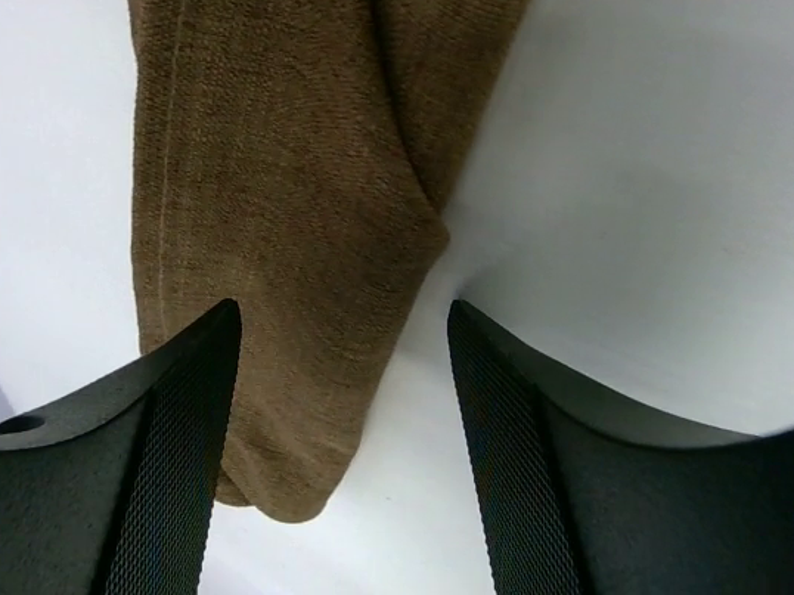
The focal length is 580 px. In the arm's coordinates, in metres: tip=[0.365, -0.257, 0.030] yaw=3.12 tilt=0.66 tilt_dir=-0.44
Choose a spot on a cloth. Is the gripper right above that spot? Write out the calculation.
Cloth: pixel (323, 30)
Going straight down, the gripper lands at: (343, 314)
Gap right in the picture ≈ -0.007 m
Gap up in the picture ≈ 0.070 m
Picture right, in the arm's axes = (cos(yaw), sin(yaw)) = (cos(3.12), sin(3.12)) = (-1.000, 0.022)
Picture up, in the arm's axes = (-sin(yaw), cos(yaw)) = (-0.022, -1.000)
Move = gap right × picture right + gap up × picture up = -0.007 × (-1.000, 0.022) + 0.070 × (-0.022, -1.000) = (0.005, -0.070) m
Target = tip + move = (0.365, -0.257) + (0.005, -0.070) = (0.370, -0.327) m
Length of the move = √(0.005² + (-0.070)²) = 0.070 m
Lined up (within 0.02 m)? 0.070 ≥ 0.02, so no
